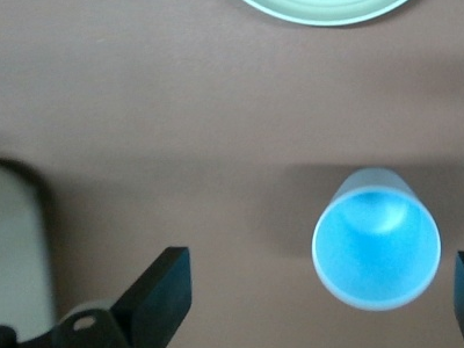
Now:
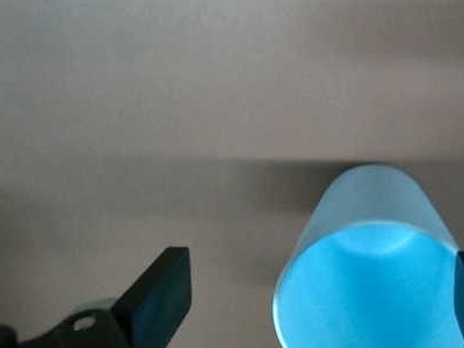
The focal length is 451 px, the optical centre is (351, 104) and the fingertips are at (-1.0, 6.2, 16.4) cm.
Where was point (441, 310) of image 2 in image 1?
[419, 258]
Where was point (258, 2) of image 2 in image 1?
[298, 59]
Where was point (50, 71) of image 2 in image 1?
[157, 102]
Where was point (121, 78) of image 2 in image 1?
[204, 107]
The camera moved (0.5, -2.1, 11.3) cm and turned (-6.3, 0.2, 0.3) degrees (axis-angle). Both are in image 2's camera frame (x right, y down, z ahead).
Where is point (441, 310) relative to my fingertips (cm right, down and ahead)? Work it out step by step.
Match in image 1: (419, 258)
Lens distortion: small
Without the rotation = (419, 258) rotated by (6.3, -0.2, -0.3) degrees = (416, 204)
Parallax in y = 204 - 310 = -106 px
Pixels from centre = 204 - 104 = 100 px
Depth = (focal length * move down - pixels from centre * move ahead) / parallax = (451 * (-2.1) - 100 * 11.3) / (-106) = (-947.1 - 1130) / (-106) = -2077.1 / (-106) = 19.6 cm
Right of the camera = (x - centre x) * depth / focal length = (441 - 351) * 19.6 / 451 = 3.9 cm
Down from the camera = (y - centre y) * depth / focal length = (310 - 104) * 19.6 / 451 = 9.0 cm
Offset = (right, down, depth) - fingertips = (3.9, 9.0, 19.6) - (-1.0, 6.2, 16.4) = (4.9, 2.8, 3.2) cm
Would closing now pinch that exact spot? no
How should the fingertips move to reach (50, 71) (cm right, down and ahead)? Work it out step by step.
Match in image 1: (157, 102)
Lens distortion: small
Without the rotation = (157, 102) rotated by (6.3, -0.2, -0.3) degrees = (154, 53)
Parallax in x = 154 - 50 = 104 px
Pixels from centre = 154 - 351 = -197 px
Depth = (focal length * move right - pixels from centre * move ahead) / parallax = (451 * 0.5 - (-197) * 11.3) / 104 = (225.5 - (-2226.1)) / 104 = 2451.6 / 104 = 23.6 cm
Right of the camera ~ -15.9 cm
Down from the camera ~ -1.8 cm
Offset = (right, down, depth) - fingertips = (-15.9, -1.8, 23.6) - (-1.0, 6.2, 16.4) = (-14.9, -8.0, 7.2) cm
Would closing now pinch that exact spot? no
